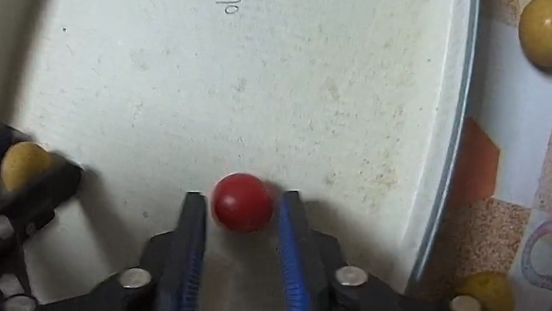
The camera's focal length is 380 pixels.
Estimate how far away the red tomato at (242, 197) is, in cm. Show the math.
Physical span ≈ 1.9 cm
Opposite edges: (242, 173), (242, 232)
Span in the image = 232 − 173 = 59 px
Distance from the camera = focal length × physical span / span in the image = 380 × 1.9 / 59 = 12.2 cm
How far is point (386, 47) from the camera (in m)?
0.129
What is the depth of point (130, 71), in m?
0.158
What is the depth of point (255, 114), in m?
0.140
